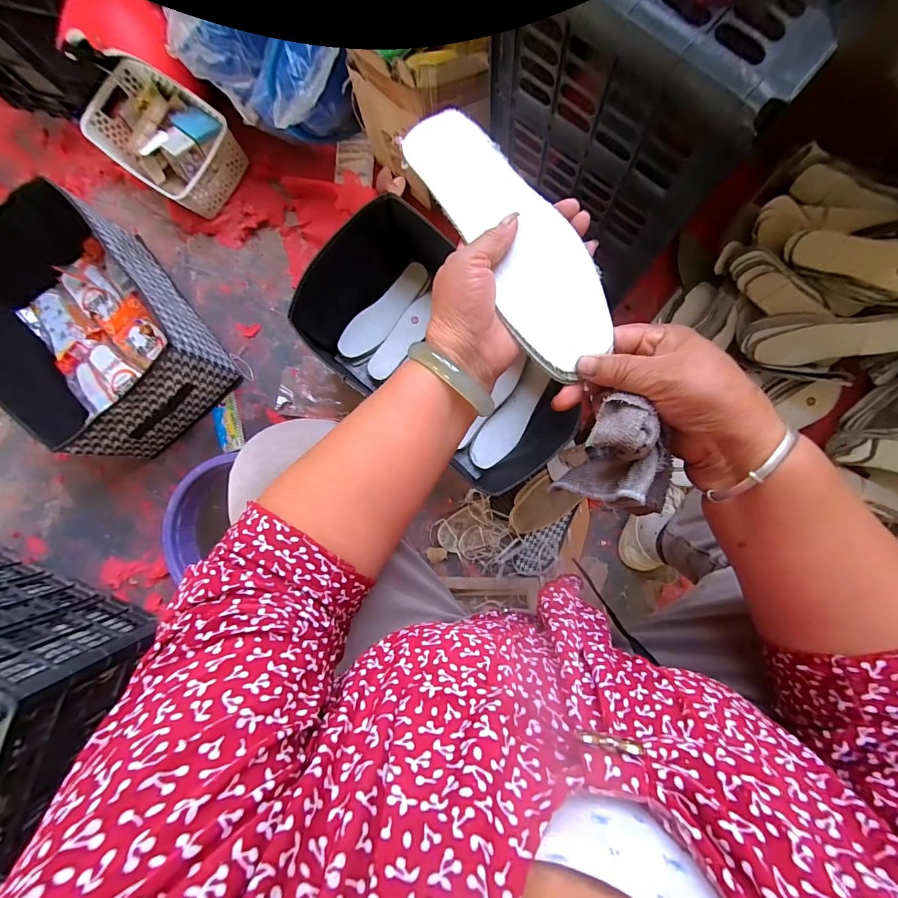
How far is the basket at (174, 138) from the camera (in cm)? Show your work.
Opposite edges: (97, 92), (238, 186)
Physical span ≈ 35.3 cm
Apparent span = √((238 - 97)² + (186 - 92)²) = 169 px
Focal length ≈ 380 px
Distance from the camera = focal length · physical span / apparent span = 380 · 35.3 / 169 = 79.4 cm
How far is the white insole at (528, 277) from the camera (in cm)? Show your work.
Opposite edges: (420, 122), (577, 381)
Physical span ≈ 21.8 cm
Apparent span = √((577 - 420)² + (381 - 122)²) = 303 px
Distance from the camera = focal length · physical span / apparent span = 380 · 21.8 / 303 = 27.3 cm
